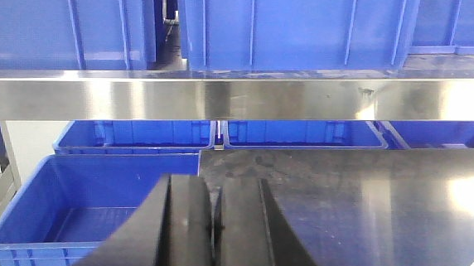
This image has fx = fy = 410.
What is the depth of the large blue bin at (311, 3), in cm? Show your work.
Real size ~ 32.5 cm
Edges: (179, 3), (418, 3)
Size in pixels = 418 - 179 = 239 px
Distance from the camera = focal length * real size / size in pixels = 410 * 32.5 / 239 = 55.8 cm
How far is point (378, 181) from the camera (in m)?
0.503
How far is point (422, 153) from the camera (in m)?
0.560
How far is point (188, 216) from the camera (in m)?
0.099
